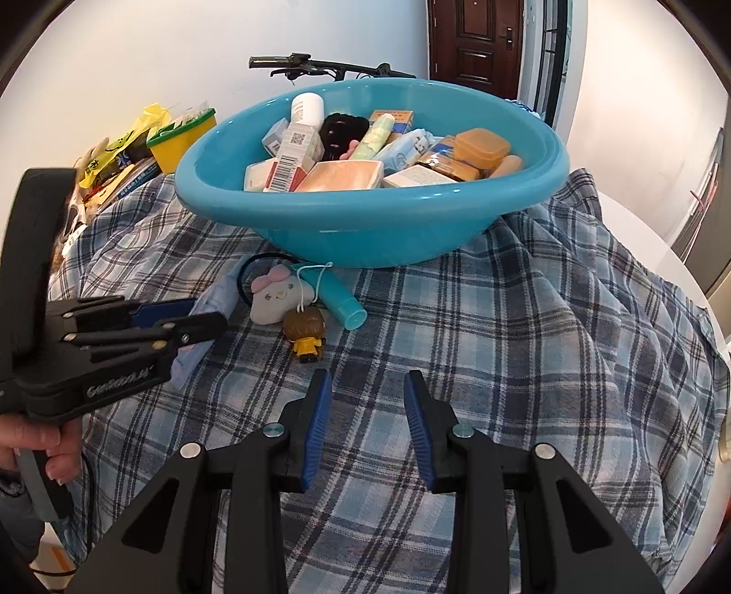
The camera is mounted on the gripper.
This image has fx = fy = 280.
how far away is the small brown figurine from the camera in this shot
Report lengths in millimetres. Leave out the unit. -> 173
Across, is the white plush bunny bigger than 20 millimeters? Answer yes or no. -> Yes
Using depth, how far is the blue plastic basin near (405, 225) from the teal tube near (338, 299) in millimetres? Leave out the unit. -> 84
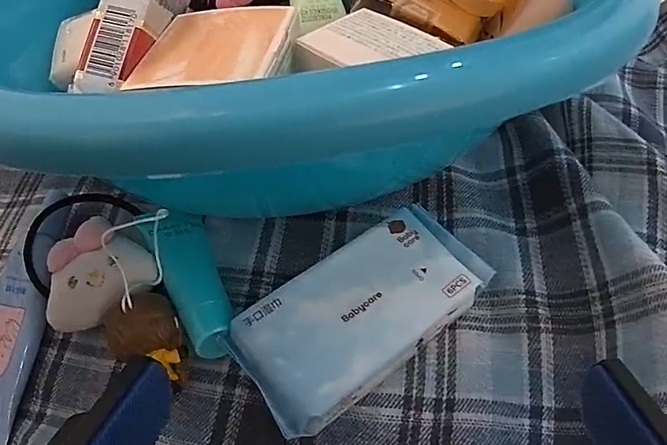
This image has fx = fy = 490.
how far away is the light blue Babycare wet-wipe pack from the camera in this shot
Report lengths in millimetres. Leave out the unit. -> 145
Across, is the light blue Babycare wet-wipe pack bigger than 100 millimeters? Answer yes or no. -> No
